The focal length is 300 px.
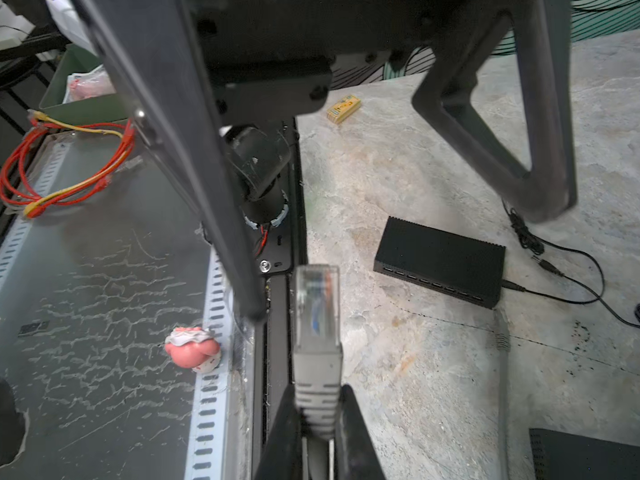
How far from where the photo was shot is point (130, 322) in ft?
1.323

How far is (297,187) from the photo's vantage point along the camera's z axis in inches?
18.88

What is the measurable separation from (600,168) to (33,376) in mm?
791

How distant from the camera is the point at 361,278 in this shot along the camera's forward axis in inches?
15.41

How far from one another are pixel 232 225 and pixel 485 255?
362mm

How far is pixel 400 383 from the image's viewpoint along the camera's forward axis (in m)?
0.330

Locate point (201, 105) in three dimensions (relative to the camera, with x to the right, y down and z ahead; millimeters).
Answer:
(-22, -24, 57)

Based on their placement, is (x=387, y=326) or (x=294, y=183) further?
(x=294, y=183)

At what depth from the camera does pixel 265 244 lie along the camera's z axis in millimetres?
420

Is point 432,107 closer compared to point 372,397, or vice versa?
point 432,107

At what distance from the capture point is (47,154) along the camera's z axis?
0.607m

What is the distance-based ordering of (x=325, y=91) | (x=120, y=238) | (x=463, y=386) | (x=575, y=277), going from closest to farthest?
(x=325, y=91)
(x=463, y=386)
(x=575, y=277)
(x=120, y=238)

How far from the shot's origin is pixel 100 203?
0.517m

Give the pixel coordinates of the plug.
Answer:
[317,298]

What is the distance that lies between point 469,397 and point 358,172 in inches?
12.18

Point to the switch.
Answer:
(441, 253)

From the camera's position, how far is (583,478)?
256mm

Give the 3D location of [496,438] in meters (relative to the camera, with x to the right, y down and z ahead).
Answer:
(0.166, 0.175, 0.296)

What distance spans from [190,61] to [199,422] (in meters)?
0.369
